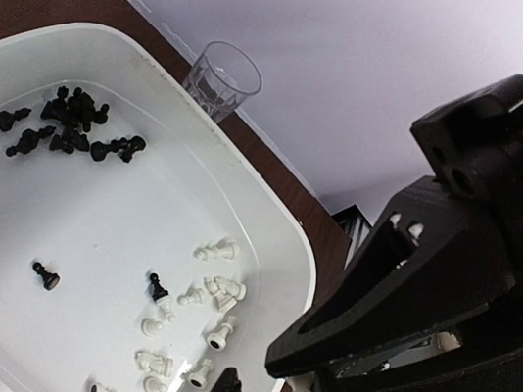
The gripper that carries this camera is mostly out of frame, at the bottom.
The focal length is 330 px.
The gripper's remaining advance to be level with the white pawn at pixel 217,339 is 15 cm.
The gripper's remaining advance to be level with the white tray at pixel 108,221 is 18 cm.
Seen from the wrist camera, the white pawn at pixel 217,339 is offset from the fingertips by 6 cm to the left.
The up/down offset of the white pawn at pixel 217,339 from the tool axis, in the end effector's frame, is 14 cm down.
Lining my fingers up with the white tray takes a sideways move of 16 cm to the left.
